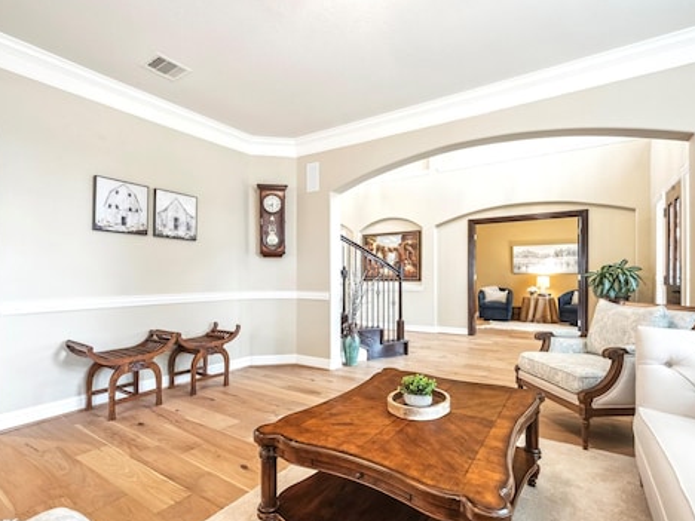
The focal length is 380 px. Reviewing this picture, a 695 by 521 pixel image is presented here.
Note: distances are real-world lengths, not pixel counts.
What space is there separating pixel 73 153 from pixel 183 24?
1.36m

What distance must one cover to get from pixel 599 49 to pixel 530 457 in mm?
2820

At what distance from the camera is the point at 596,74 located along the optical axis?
3.05 metres

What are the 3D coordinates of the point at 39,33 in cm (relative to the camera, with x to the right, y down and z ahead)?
(-205, -150, 249)

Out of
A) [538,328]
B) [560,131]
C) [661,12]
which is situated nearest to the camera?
[661,12]

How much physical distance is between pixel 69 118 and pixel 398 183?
590cm

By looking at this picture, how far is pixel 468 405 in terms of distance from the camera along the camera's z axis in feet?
5.69

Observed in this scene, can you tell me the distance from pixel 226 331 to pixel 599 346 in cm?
328

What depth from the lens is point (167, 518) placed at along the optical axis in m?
1.60

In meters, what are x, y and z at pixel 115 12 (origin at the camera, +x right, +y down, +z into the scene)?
(-1.43, -1.51, 2.33)

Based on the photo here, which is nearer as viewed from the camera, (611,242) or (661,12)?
(661,12)

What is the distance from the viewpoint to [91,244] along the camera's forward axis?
300cm

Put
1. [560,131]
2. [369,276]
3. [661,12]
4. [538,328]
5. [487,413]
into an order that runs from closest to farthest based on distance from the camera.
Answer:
[487,413] → [661,12] → [560,131] → [369,276] → [538,328]

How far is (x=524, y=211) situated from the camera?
6832 mm

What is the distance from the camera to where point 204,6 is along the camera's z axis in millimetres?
2322

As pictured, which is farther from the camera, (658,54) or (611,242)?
(611,242)

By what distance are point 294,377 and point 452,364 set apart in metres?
1.95

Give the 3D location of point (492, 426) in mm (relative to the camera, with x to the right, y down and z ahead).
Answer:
(559, 653, 1500)

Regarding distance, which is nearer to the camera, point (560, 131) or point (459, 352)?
point (560, 131)

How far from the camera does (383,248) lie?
8.09m

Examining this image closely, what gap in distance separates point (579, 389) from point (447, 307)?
4.80 meters

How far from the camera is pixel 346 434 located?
1.39 metres

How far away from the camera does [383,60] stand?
2.97 m
